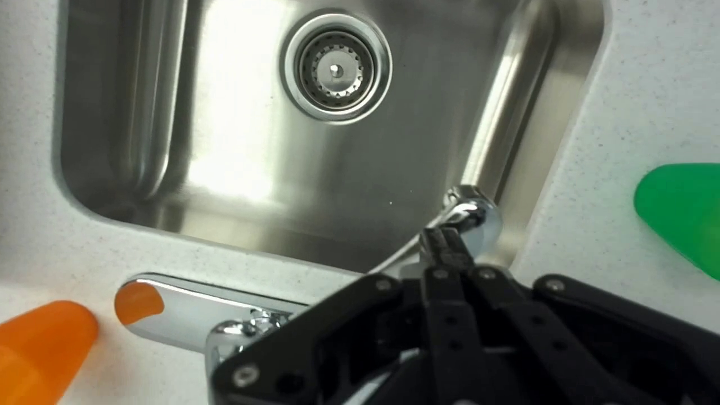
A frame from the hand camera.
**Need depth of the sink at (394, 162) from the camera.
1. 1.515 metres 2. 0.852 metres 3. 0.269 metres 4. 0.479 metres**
4

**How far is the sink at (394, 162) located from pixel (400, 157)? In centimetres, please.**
1.0 centimetres

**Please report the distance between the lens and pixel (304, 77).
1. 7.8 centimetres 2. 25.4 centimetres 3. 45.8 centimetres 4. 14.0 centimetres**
3

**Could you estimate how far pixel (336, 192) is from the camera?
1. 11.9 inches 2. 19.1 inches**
2

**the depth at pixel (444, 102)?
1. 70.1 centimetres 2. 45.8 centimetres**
2

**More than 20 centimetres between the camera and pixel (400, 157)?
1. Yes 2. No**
1

